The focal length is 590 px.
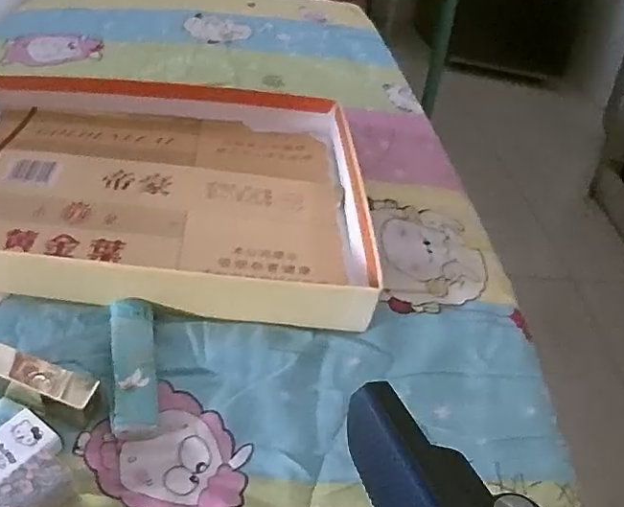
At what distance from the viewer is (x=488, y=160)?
1655 mm

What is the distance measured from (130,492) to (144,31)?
566 mm

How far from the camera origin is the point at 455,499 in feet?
0.272

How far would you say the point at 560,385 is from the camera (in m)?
1.036

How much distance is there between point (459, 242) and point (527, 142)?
1.559 metres

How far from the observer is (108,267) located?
291mm

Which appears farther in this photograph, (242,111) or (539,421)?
(242,111)

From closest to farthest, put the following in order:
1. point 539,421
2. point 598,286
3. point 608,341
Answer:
point 539,421, point 608,341, point 598,286

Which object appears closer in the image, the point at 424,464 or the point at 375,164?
the point at 424,464

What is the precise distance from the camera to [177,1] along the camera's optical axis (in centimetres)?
75.9

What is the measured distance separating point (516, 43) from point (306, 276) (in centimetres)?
215.2

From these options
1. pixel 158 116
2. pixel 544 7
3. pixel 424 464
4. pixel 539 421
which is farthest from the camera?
pixel 544 7

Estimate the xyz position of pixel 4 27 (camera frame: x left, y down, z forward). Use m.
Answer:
(0.372, -0.286, 0.624)

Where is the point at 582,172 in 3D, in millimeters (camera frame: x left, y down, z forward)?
(-868, -239, 1719)

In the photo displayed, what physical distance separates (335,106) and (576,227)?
1201 mm

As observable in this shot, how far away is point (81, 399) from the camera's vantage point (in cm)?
24.5

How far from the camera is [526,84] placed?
2225 millimetres

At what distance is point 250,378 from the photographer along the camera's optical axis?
292 mm

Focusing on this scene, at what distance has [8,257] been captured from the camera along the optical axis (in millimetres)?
282

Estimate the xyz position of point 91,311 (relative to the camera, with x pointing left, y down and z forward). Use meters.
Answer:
(0.118, 0.032, 0.304)

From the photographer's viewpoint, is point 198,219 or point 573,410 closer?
point 198,219

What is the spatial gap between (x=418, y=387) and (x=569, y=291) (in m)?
1.082
